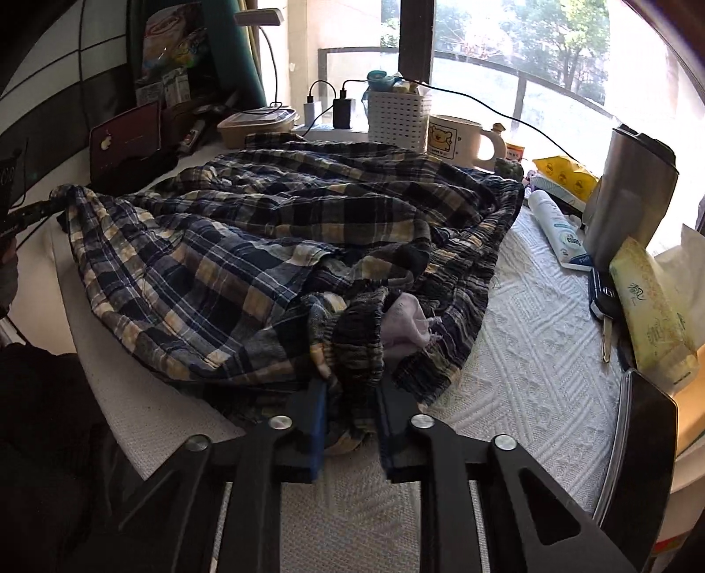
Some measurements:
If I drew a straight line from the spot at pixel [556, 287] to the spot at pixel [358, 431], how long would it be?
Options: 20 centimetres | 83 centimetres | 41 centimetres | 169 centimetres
20 centimetres
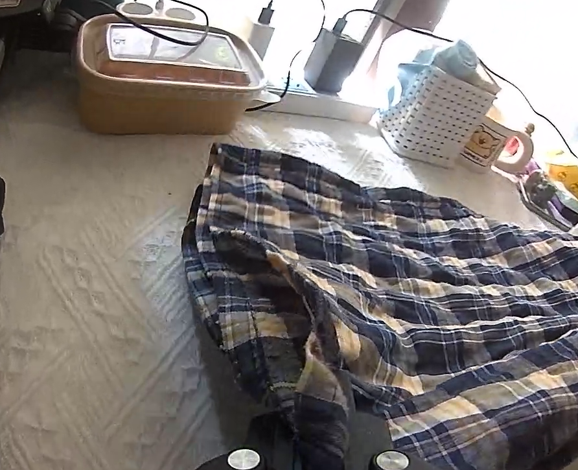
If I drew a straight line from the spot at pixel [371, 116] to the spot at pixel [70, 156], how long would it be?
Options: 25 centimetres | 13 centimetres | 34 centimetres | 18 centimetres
34 centimetres
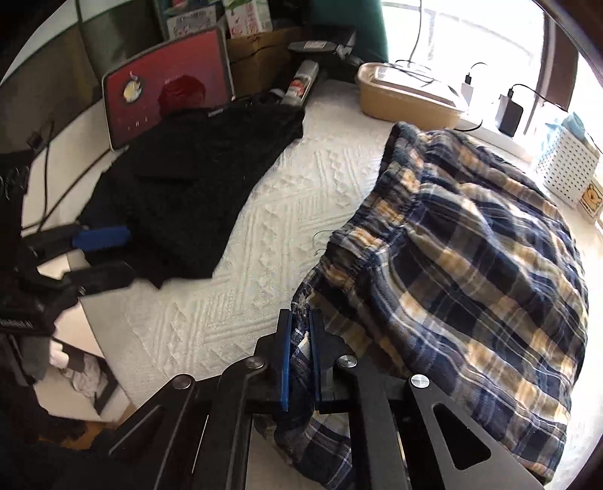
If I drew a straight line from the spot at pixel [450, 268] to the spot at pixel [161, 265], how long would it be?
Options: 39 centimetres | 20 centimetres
20 centimetres
